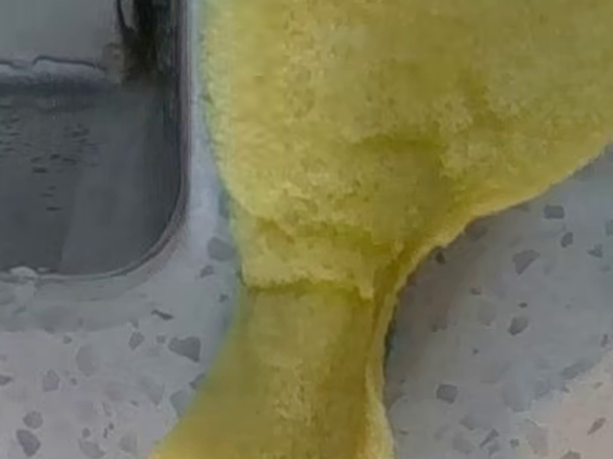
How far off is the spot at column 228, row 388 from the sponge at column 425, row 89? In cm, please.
Close to 4 centimeters.
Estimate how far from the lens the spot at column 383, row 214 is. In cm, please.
About 12 centimeters from the camera.
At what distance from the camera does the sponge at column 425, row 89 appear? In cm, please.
It's roughly 11 centimeters from the lens.
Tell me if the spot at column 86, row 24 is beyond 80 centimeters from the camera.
nope
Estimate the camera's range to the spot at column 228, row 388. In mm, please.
121 millimeters, roughly.
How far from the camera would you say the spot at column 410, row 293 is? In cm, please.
Roughly 14 centimeters.
